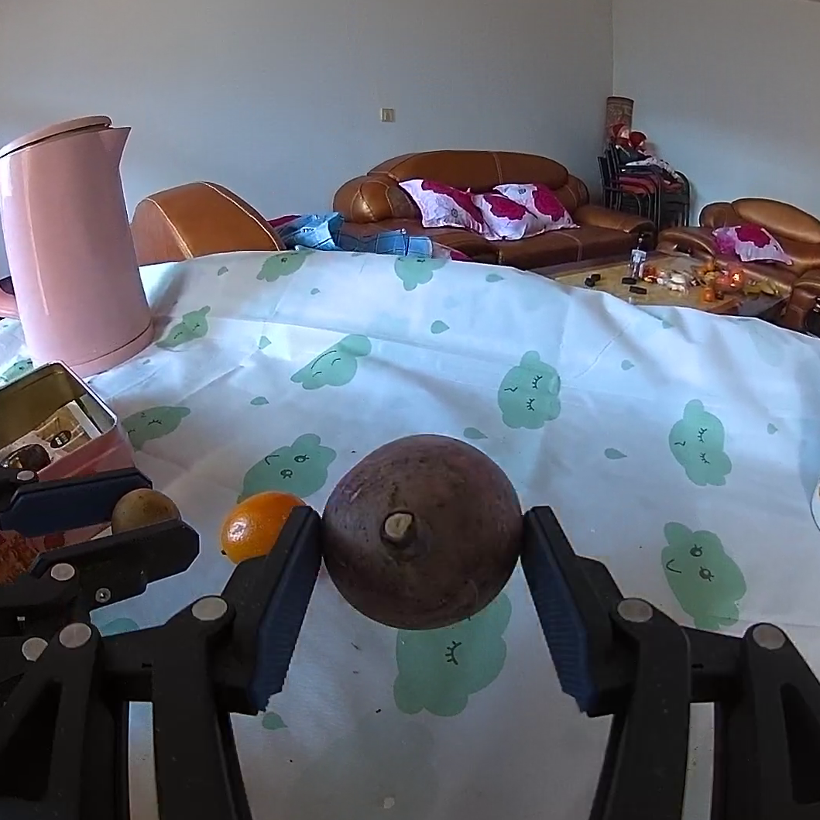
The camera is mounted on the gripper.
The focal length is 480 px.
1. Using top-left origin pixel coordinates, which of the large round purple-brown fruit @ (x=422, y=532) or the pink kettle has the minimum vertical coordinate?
the pink kettle
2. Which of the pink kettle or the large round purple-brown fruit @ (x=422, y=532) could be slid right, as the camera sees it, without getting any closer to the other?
the large round purple-brown fruit
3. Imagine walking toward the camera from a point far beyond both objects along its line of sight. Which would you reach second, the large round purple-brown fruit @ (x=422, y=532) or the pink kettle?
the large round purple-brown fruit
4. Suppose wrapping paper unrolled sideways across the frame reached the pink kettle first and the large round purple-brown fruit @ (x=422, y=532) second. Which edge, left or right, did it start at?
left
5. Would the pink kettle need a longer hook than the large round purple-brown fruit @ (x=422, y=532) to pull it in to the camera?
yes
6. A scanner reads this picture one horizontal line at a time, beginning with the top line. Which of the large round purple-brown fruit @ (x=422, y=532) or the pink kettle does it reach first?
the pink kettle
